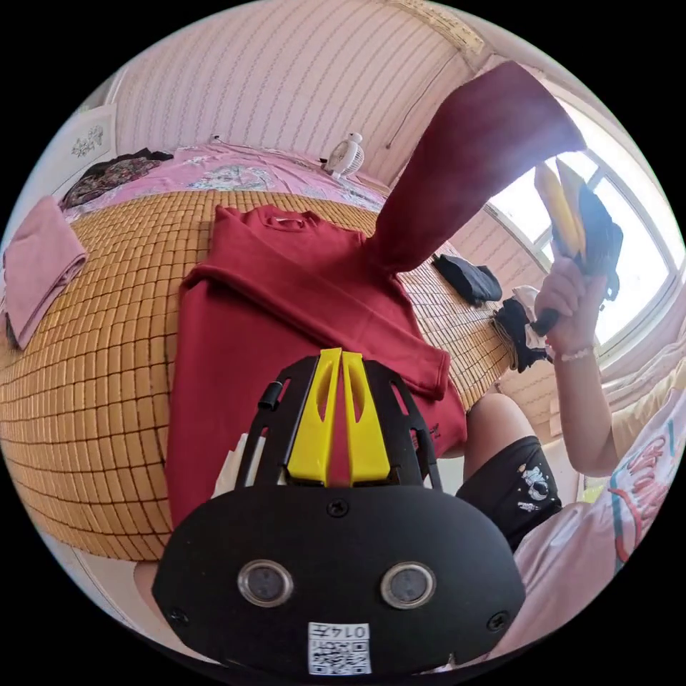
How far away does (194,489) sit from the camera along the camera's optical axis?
0.450ft

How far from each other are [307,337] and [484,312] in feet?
2.503

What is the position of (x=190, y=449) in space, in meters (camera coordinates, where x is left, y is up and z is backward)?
(0.164, -0.105, -0.157)

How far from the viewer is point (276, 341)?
0.885 feet

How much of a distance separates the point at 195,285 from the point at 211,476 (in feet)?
0.877

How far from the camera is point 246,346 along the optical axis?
246mm

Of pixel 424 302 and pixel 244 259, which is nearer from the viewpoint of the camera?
pixel 244 259

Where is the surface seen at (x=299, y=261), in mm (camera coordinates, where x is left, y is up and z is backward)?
(96, 179, -385)

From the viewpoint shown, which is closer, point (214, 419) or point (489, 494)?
point (214, 419)

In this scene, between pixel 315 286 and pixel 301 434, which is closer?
pixel 301 434

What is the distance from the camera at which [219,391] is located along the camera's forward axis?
0.203 metres

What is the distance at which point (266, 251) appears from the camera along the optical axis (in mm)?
349

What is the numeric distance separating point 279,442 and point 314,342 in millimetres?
233

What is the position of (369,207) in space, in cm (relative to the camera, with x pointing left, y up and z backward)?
(-11.0, 66.7, -80.9)

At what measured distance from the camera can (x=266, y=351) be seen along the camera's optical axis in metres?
0.255

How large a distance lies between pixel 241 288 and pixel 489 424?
55.5 cm

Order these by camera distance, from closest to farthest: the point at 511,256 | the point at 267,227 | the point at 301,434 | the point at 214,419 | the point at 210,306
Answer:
the point at 301,434
the point at 214,419
the point at 210,306
the point at 267,227
the point at 511,256

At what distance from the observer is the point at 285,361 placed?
26.1 centimetres

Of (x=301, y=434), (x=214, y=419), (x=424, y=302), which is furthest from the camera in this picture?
(x=424, y=302)

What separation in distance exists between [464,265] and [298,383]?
0.868 meters

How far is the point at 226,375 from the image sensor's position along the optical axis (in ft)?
0.710

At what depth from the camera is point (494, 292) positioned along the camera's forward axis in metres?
0.722

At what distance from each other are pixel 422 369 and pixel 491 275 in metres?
0.794
